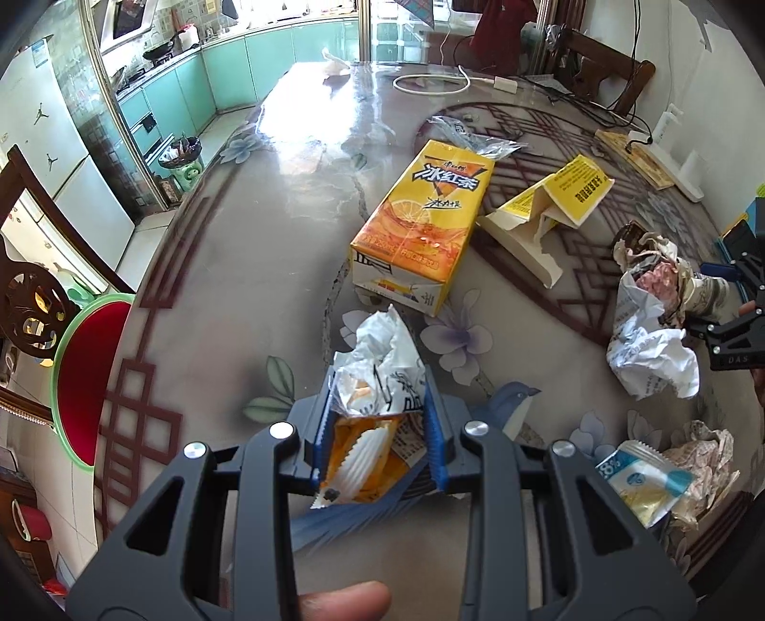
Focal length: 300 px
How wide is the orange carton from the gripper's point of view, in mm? 54 millimeters
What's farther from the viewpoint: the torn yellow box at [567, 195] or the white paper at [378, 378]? The torn yellow box
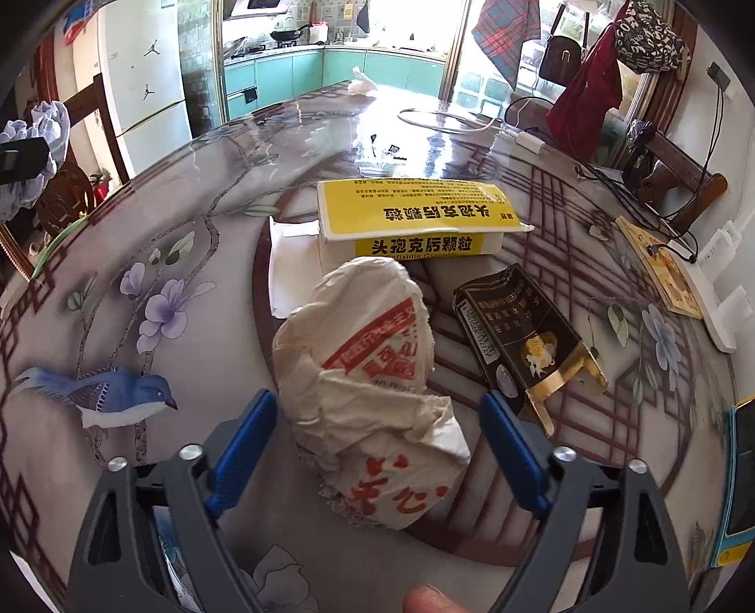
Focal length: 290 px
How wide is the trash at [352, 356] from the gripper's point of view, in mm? 41 millimeters
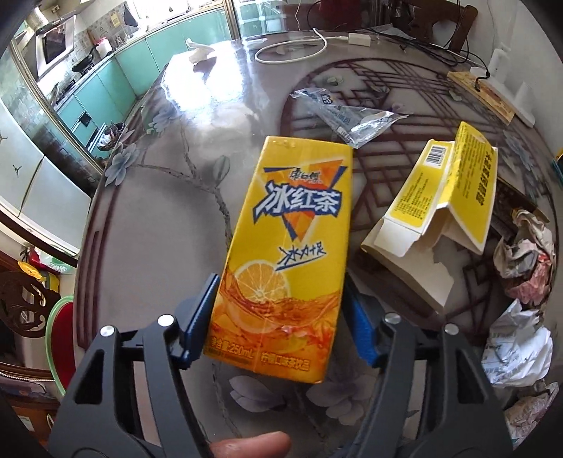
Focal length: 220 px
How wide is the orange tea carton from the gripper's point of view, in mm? 54 millimeters
